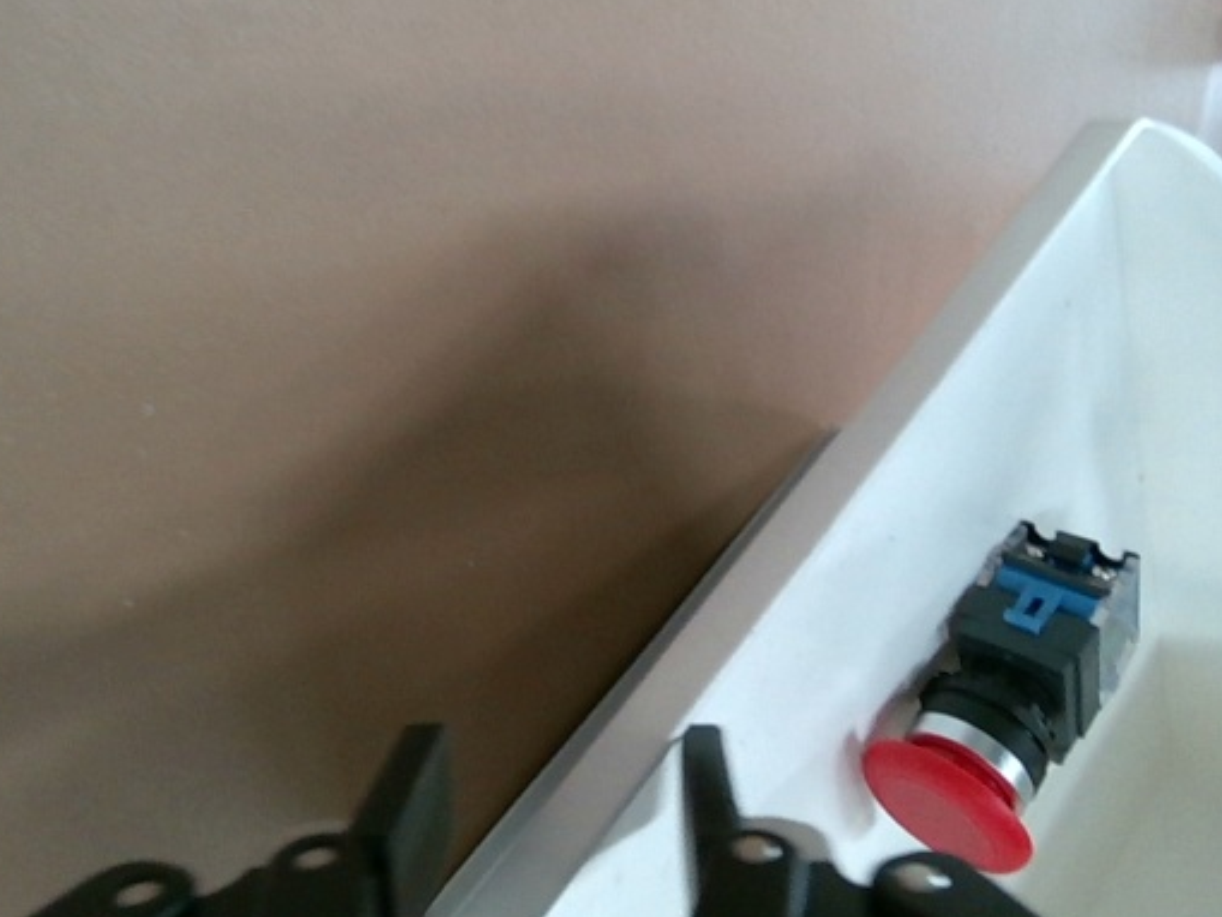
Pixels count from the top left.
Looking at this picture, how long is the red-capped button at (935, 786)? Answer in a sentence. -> At full length, the red-capped button at (935, 786) measures close to 4.1 cm.
